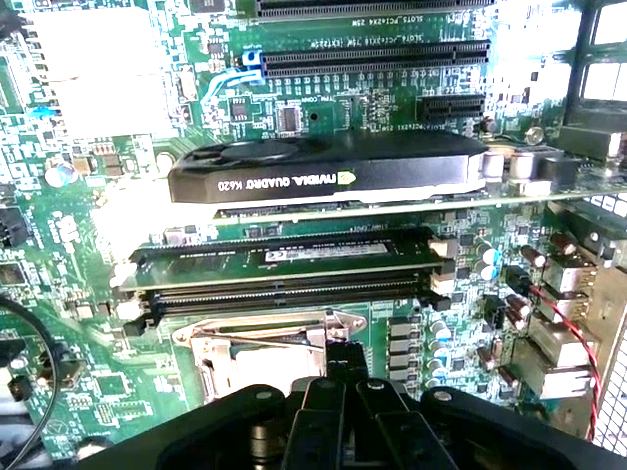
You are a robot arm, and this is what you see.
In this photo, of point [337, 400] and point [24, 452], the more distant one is point [24, 452].
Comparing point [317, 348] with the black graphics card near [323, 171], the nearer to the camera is the black graphics card near [323, 171].
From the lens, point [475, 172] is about 0.11 metres away.
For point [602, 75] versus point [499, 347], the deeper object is point [499, 347].
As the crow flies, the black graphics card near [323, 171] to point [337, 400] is 0.06 metres.
